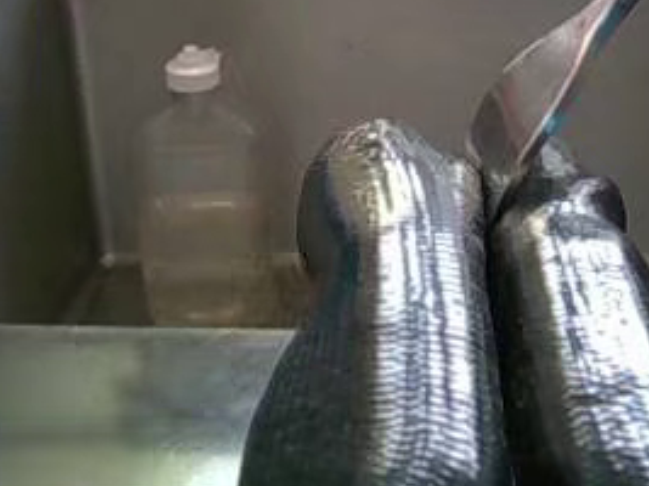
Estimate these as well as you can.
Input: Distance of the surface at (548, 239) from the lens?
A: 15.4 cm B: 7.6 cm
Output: B
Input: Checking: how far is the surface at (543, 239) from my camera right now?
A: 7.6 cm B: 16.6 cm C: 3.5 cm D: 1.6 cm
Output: A
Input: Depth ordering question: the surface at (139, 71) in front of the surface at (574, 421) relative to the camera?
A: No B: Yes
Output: A
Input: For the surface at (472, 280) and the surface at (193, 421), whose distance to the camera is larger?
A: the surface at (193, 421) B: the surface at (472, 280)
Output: A
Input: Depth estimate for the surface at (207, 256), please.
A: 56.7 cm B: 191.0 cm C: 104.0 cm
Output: A
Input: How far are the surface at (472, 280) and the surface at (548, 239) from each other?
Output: 0.7 cm
